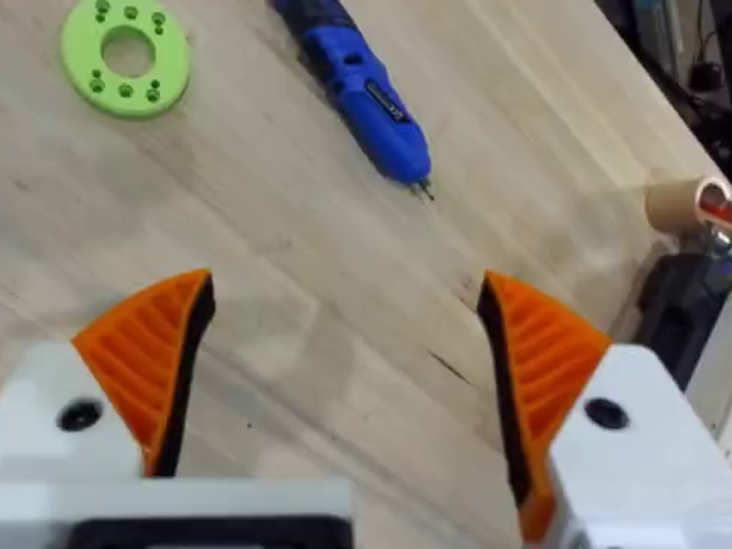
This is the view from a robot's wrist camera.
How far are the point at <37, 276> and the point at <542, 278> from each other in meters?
0.460
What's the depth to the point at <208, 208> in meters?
0.439
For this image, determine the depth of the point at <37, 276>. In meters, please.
0.388
